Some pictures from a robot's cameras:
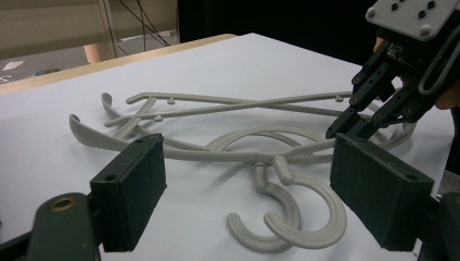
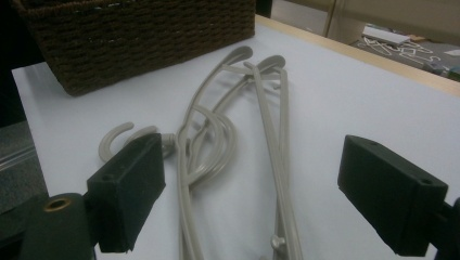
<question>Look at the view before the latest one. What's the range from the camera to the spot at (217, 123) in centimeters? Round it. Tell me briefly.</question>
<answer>Roughly 32 centimetres.</answer>
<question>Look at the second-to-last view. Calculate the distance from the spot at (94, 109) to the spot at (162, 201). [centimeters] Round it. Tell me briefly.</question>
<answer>~19 centimetres</answer>
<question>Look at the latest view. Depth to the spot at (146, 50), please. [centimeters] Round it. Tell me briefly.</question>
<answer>It's 38 centimetres away.</answer>
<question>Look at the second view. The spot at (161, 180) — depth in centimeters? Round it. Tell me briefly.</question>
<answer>It's roughly 10 centimetres from the lens.</answer>
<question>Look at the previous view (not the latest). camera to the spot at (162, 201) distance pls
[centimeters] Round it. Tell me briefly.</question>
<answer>Somewhere near 21 centimetres.</answer>
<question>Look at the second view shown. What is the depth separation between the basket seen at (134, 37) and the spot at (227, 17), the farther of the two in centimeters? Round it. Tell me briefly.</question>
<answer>Looks like 8 centimetres.</answer>
